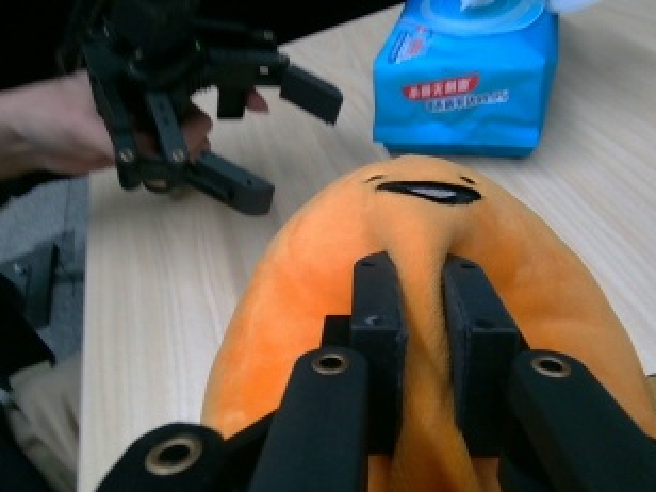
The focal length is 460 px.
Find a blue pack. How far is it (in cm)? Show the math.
Pixel: (463, 69)
Edges: (373, 78), (552, 78)
Size in the image = 552 - 373 = 179 px
Physical size ≈ 11.2 cm
Distance = focal length · physical size / size in the image = 460 · 11.2 / 179 = 28.8 cm
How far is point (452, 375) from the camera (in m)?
0.085
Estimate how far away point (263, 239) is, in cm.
30.9
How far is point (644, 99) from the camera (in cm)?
33.7
